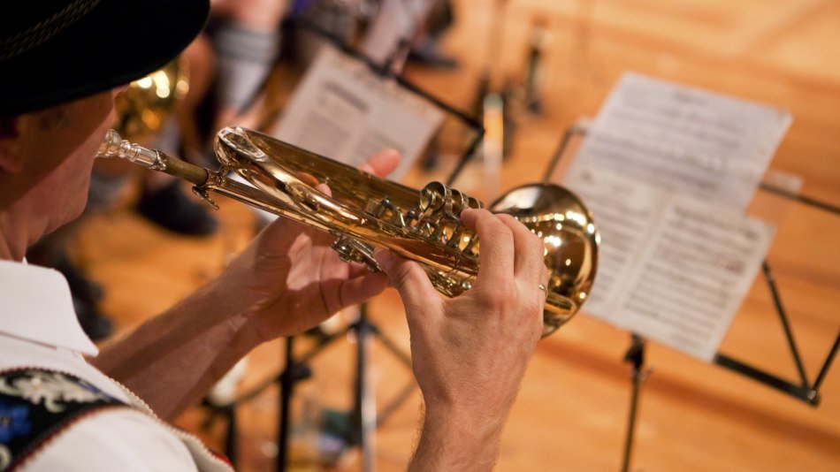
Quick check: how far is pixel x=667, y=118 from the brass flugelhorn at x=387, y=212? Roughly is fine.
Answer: 13 inches
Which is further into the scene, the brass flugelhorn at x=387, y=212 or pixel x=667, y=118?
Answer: pixel x=667, y=118
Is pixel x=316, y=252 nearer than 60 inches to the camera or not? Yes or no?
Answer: yes
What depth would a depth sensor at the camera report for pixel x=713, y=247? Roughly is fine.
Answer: 43 inches
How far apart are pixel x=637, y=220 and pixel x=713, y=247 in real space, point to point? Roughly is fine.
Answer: 3 inches
